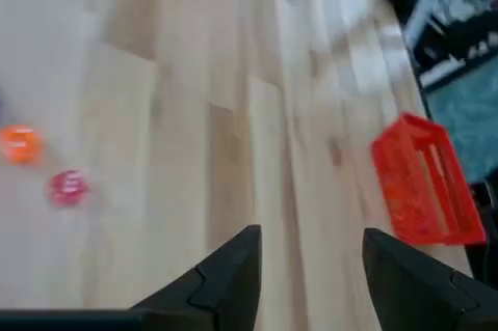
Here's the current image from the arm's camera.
Aligning the claw with the translucent orange die in the gripper's frame takes 0.154 metres left and 0.018 metres up.
Measured sideways from the fingers, the position of the red basket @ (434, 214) is 0.139 metres right.
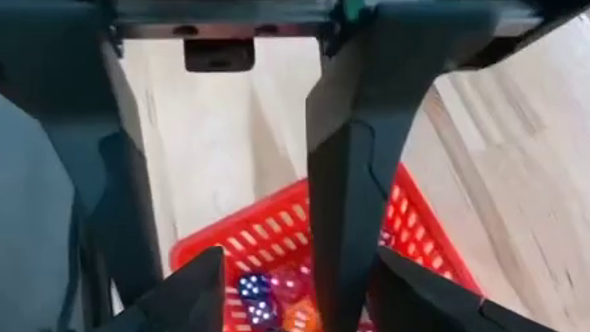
Aligning the claw with the purple die @ (254, 282) in the gripper's frame takes 0.015 metres left and 0.072 metres down.
Measured sideways from the fingers, the position of the basket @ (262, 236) is 0.011 metres left.
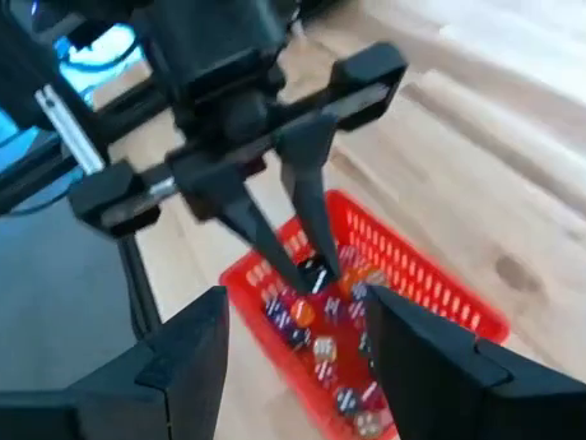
Aligning the claw with the dice @ (348, 402) in the gripper's frame takes 0.043 metres right and 0.144 metres down.
Measured sideways from the fingers, the position of the die @ (325, 350) is 0.032 metres right.
